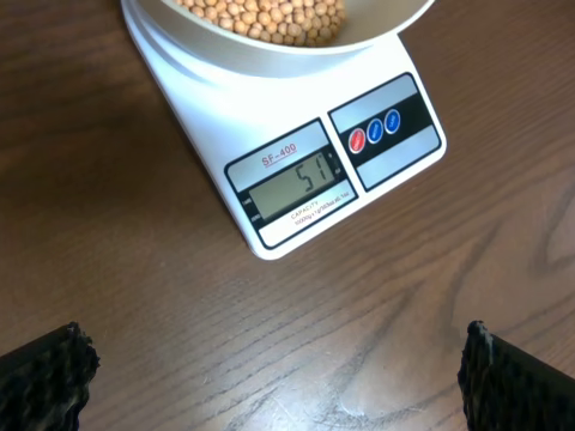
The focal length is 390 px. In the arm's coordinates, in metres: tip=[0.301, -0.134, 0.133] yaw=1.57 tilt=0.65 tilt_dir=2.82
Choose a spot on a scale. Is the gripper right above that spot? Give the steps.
Scale: pixel (310, 141)
Where the gripper would land: (223, 307)
Gap right in the picture ≈ 0.046 m
Gap up in the picture ≈ 0.097 m
Picture right, in the arm's axes = (cos(yaw), sin(yaw)) = (cos(1.57), sin(1.57)) = (0.001, 1.000)
Picture up, in the arm's axes = (-sin(yaw), cos(yaw)) = (-1.000, 0.001)
Move = gap right × picture right + gap up × picture up = 0.046 × (0.001, 1.000) + 0.097 × (-1.000, 0.001) = (-0.097, 0.046) m
Target = tip + move = (0.301, -0.134) + (-0.097, 0.046) = (0.204, -0.088) m
Length of the move = √((-0.097)² + 0.046²) = 0.107 m
Lined up (within 0.02 m)? 0.107 ≥ 0.02, so no
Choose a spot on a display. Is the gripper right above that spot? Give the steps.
Display: pixel (308, 175)
Where the gripper would land: (223, 307)
Gap right in the picture ≈ 0.045 m
Gap up in the picture ≈ 0.077 m
Picture right, in the arm's axes = (cos(yaw), sin(yaw)) = (cos(1.57), sin(1.57)) = (0.001, 1.000)
Picture up, in the arm's axes = (-sin(yaw), cos(yaw)) = (-1.000, 0.001)
Move = gap right × picture right + gap up × picture up = 0.045 × (0.001, 1.000) + 0.077 × (-1.000, 0.001) = (-0.077, 0.045) m
Target = tip + move = (0.301, -0.134) + (-0.077, 0.045) = (0.224, -0.089) m
Length of the move = √((-0.077)² + 0.045²) = 0.089 m
Lined up (within 0.02 m)? 0.089 ≥ 0.02, so no
